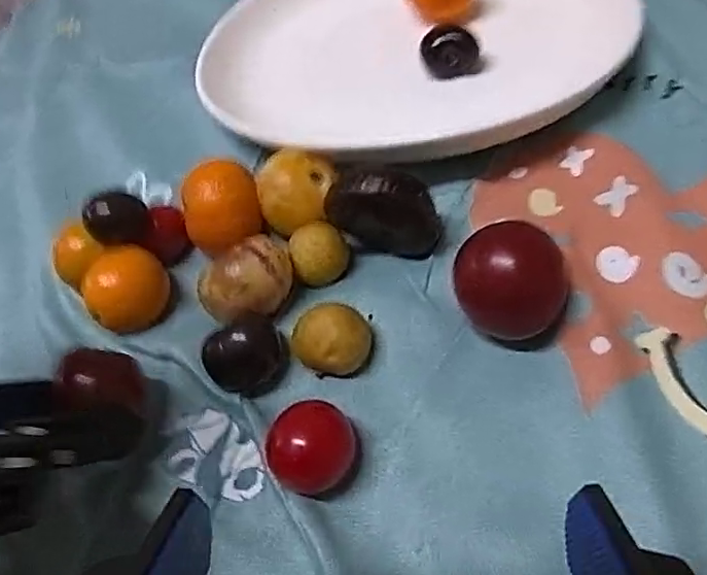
Operator: Pick the nearer of the spot at pixel column 177, row 514 and the spot at pixel column 116, row 475. Use a full sentence.
Robot: Comparing the spot at pixel column 177, row 514 with the spot at pixel column 116, row 475, the nearer to the camera is the spot at pixel column 177, row 514.
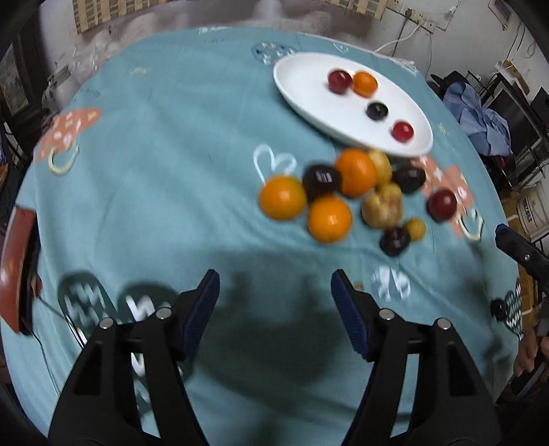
Operator: Pick the nearer of the spot at pixel column 214, row 264 and the spot at pixel column 311, row 95. Use a full sentence.
Robot: Comparing the spot at pixel column 214, row 264 with the spot at pixel column 311, row 95, the nearer to the camera is the spot at pixel column 214, row 264.
